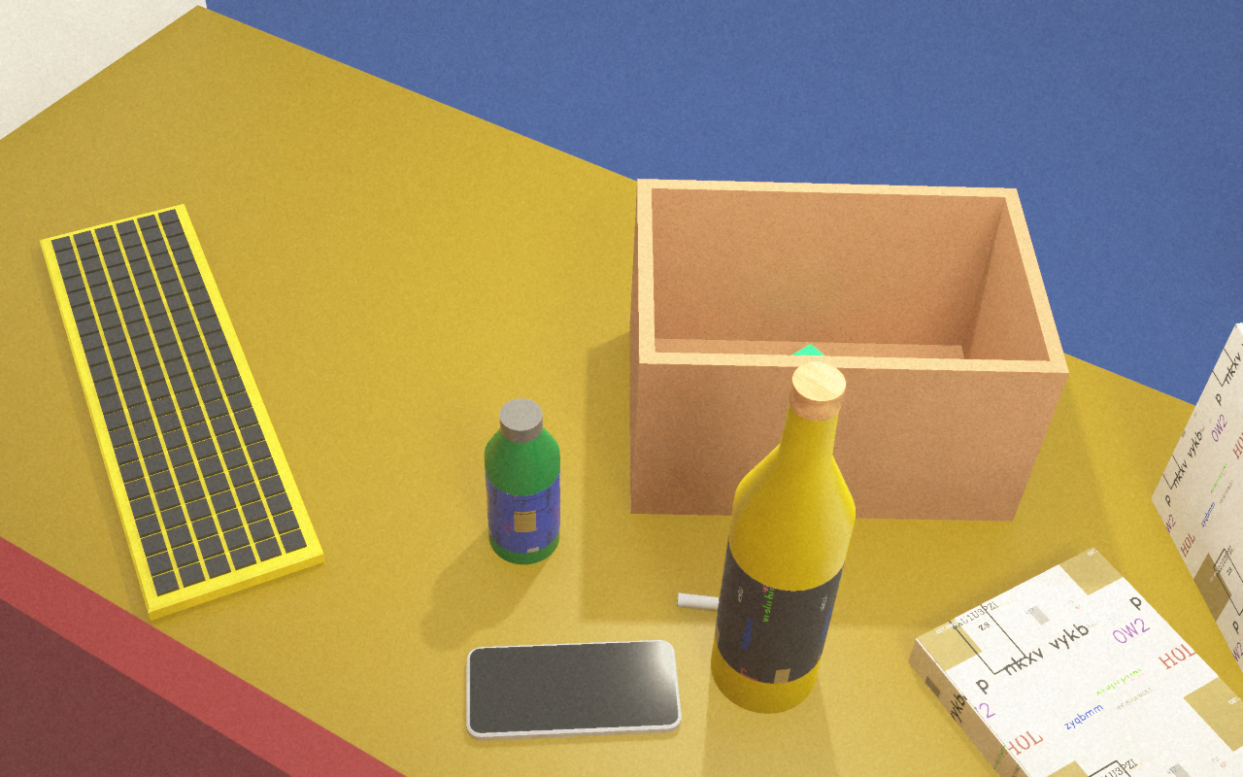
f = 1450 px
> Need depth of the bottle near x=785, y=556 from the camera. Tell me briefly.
Maybe 878 millimetres.
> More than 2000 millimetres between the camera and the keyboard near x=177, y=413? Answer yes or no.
No
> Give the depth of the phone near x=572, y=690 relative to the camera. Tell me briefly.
That's 1011 millimetres.
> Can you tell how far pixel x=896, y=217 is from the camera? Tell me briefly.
Roughly 1153 millimetres.
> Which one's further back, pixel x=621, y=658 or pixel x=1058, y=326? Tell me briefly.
Farther: pixel x=1058, y=326
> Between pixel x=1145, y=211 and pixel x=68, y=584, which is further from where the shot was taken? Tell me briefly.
Pixel x=1145, y=211 is the more distant one.
